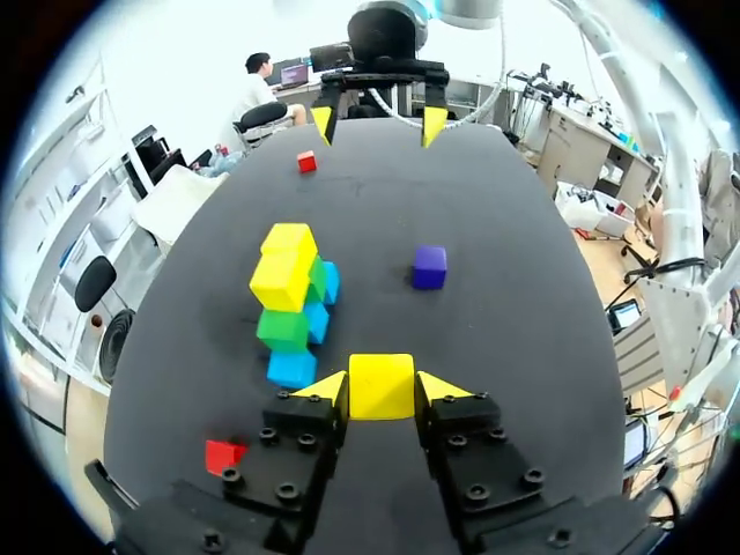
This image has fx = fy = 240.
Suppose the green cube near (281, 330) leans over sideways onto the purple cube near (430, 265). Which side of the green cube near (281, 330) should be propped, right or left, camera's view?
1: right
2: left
1
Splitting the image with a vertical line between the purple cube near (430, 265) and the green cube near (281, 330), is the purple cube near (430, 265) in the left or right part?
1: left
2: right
2
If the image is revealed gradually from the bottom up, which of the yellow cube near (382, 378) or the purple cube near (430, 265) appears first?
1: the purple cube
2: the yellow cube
2
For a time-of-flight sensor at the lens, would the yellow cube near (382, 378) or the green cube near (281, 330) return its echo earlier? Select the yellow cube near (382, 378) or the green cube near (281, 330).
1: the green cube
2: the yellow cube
2
